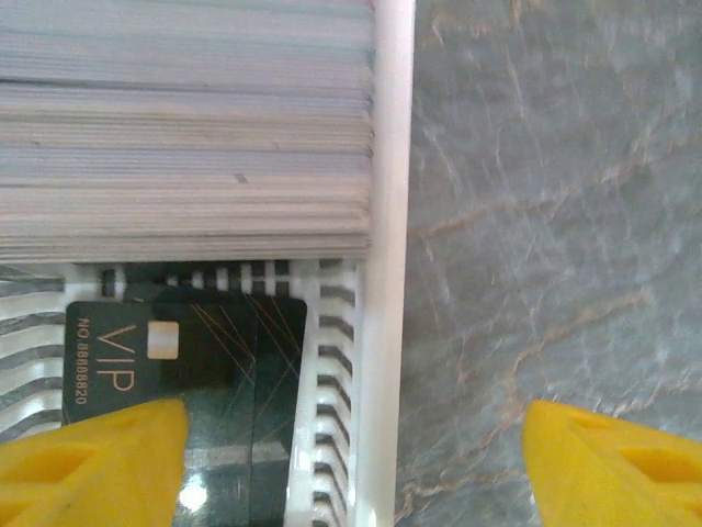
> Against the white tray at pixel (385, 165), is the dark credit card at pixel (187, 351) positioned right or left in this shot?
Left
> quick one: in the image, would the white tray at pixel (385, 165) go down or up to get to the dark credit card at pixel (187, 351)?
Down
